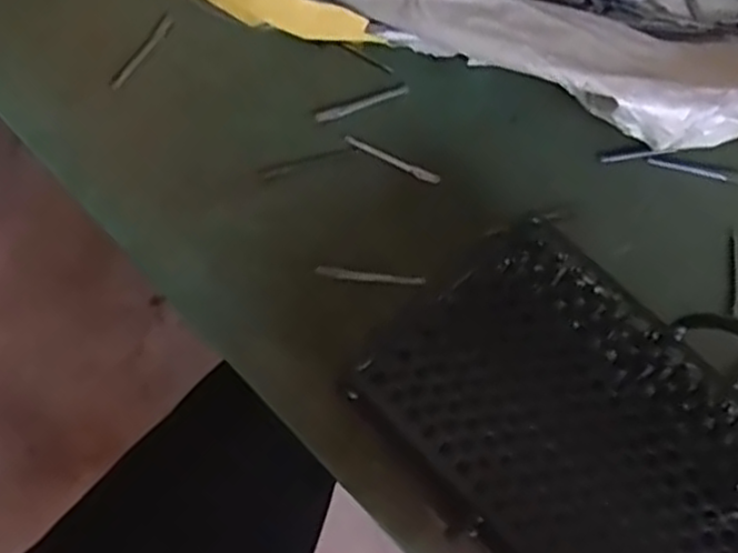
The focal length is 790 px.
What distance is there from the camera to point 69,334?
3.500 ft

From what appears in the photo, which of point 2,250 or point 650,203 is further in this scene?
point 2,250

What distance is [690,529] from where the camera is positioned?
36.9 cm

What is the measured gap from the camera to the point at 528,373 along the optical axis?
39.1 centimetres

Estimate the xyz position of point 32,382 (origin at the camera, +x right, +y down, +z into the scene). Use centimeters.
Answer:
(-45.6, 14.4, 105.4)

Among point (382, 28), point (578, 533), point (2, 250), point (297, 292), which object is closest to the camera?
point (578, 533)

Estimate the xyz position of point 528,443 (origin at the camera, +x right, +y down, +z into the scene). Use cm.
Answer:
(7.7, 8.0, 38.1)

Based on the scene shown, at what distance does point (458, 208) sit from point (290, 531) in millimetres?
246

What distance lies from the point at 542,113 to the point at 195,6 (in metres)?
0.252

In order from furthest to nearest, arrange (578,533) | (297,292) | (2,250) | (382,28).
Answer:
(2,250) → (382,28) → (297,292) → (578,533)

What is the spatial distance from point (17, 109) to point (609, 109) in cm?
37.7

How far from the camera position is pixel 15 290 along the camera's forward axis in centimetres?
106.4

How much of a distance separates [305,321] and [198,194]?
0.364 feet

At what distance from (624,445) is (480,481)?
0.232 ft

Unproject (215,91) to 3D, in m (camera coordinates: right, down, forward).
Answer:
(-0.105, -0.126, 0.532)

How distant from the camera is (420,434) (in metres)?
0.387

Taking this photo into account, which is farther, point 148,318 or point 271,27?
point 148,318

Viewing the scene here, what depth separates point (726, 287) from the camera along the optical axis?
490mm

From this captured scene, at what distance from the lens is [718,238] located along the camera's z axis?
509mm

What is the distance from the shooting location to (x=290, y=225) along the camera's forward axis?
0.496 metres

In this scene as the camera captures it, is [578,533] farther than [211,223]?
No

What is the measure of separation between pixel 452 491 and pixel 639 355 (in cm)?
11.4

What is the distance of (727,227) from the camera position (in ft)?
1.683
